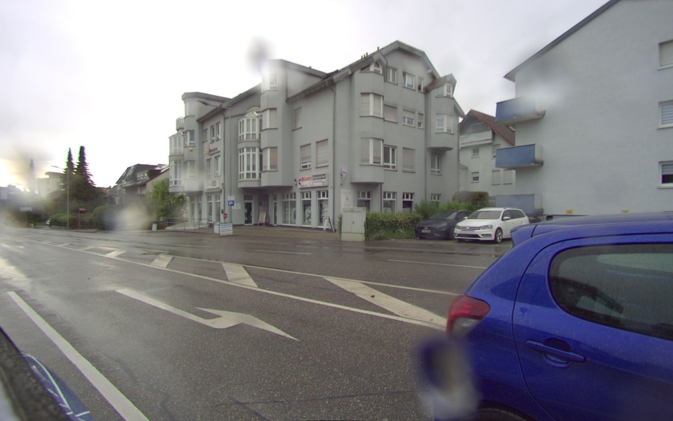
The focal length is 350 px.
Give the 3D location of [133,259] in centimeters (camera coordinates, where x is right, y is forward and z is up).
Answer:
(-669, 1184, -166)

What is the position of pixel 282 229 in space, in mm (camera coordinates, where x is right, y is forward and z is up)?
(-3725, 26697, -1479)

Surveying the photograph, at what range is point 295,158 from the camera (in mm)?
25888

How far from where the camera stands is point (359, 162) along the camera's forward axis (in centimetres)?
2223

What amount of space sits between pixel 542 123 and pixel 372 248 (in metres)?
13.2

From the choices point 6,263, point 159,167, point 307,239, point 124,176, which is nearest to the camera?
point 6,263

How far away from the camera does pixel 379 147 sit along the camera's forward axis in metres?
22.6

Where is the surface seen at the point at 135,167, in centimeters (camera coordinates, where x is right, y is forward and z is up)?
(-4028, 7188, 838)

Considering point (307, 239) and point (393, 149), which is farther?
point (393, 149)

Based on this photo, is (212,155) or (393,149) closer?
(393,149)

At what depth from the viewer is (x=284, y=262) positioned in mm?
10200

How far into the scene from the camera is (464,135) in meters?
39.9

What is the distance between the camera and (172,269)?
31.4 feet

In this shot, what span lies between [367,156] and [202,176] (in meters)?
17.9

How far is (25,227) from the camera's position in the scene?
7630cm

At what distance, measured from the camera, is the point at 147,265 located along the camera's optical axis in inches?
412

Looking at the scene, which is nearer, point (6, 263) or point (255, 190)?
point (6, 263)

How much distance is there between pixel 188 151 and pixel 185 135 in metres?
1.89

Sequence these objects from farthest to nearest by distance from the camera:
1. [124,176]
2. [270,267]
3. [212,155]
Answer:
[124,176], [212,155], [270,267]

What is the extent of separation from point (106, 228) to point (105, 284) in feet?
123

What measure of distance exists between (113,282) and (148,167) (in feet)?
243

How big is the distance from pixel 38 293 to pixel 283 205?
2104cm

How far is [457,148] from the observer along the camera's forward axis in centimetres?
3003
